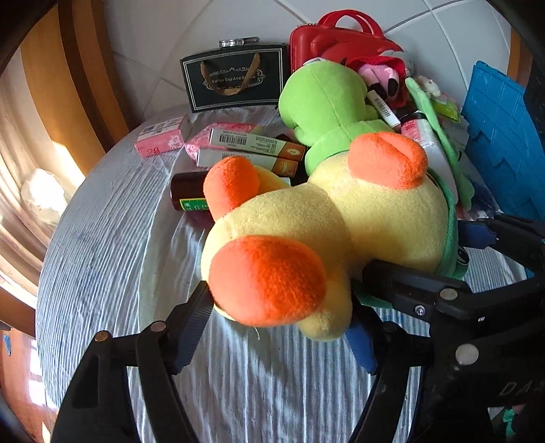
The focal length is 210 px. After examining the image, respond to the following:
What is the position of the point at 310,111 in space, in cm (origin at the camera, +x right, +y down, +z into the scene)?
(4.9, -15.1, 23.3)

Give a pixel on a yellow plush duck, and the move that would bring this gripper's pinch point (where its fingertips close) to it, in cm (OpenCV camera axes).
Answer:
[323,232], offset (2.6, -3.4, -2.7)

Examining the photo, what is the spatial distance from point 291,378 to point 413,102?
419mm

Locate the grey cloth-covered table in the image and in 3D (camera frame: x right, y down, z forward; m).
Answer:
[102, 255], at (-0.285, 0.040, 0.264)

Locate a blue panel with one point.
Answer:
[500,135]

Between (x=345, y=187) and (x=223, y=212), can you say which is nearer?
(x=345, y=187)

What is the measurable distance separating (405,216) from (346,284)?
48 millimetres

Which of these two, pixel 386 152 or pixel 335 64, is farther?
pixel 335 64

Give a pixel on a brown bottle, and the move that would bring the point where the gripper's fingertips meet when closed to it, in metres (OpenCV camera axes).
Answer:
(187, 196), offset (-0.105, -0.078, 0.114)

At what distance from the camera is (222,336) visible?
0.202 metres

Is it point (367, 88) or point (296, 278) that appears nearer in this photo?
point (296, 278)

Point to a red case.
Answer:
[334, 37]

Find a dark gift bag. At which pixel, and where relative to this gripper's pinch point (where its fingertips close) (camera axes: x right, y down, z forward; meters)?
[234,80], offset (-0.099, -0.437, 0.318)

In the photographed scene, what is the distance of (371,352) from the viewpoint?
63mm

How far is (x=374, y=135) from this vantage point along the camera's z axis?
0.349 ft

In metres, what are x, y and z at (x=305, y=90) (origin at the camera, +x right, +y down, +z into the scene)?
(0.042, -0.180, 0.223)

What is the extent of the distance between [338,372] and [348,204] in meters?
0.176

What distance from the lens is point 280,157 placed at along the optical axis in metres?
0.285

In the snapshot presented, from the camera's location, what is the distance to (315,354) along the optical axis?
0.188 meters

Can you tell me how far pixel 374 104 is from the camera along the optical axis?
245mm

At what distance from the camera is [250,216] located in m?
0.118

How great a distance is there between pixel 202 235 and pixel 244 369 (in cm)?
17.6

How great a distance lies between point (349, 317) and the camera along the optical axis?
0.087 metres
